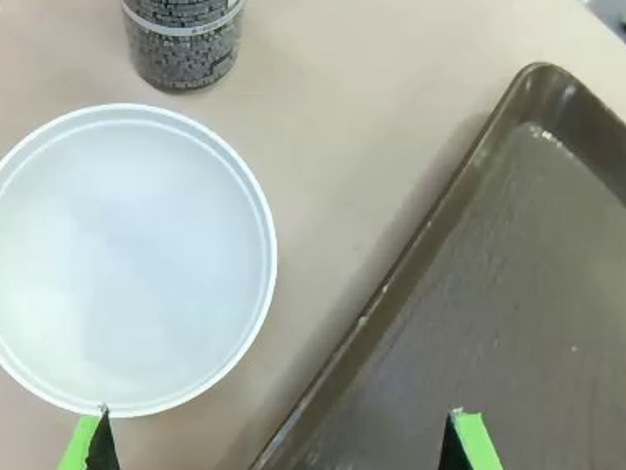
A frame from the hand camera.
Would the spot at (302, 195) be more than 20 centimetres from the camera in this shot? Yes or no?
Yes
Estimate the real-world distance between the spot at (195, 212) and the bowl at (120, 256). (Unit: centimetres) A rough figure will do.
~4 centimetres
Looking at this photo, what's the depth of the spot at (84, 406)? (Unit: centimetres) A rough figure will do.
~19 centimetres
